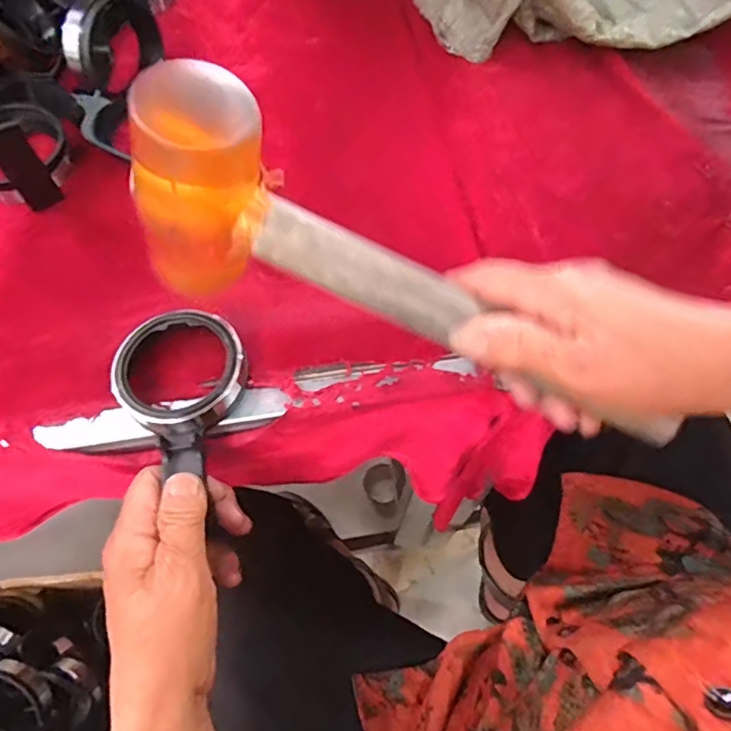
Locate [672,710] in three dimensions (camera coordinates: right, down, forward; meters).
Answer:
(0.106, 0.119, 0.190)

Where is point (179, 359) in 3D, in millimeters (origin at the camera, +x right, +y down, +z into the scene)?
(-111, -4, 329)

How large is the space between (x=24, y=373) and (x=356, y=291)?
0.682 feet

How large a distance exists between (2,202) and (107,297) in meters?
0.12

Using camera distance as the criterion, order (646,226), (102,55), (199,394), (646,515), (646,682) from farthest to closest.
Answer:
1. (102,55)
2. (646,515)
3. (646,226)
4. (199,394)
5. (646,682)

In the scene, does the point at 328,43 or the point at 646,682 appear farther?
the point at 328,43

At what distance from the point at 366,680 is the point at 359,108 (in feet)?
1.36

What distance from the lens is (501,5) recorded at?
39.9cm

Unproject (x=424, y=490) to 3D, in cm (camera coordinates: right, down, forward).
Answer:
(4.8, 10.2, 44.9)

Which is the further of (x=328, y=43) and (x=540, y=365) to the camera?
(x=328, y=43)

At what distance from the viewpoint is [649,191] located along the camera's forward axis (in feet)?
1.23

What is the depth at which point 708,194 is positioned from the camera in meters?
0.37

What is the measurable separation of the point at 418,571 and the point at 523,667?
67.1 centimetres

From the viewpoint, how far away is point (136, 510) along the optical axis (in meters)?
0.28

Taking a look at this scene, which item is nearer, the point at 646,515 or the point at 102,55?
the point at 646,515

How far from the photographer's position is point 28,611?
60.0 centimetres

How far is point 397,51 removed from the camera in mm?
448

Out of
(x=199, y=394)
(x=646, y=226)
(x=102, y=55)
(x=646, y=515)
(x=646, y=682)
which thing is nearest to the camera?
(x=646, y=682)

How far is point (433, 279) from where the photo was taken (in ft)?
0.88

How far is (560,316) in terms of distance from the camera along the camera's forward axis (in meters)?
0.23

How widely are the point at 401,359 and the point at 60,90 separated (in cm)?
31.5

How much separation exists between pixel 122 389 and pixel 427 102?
304 millimetres

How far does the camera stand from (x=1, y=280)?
350mm
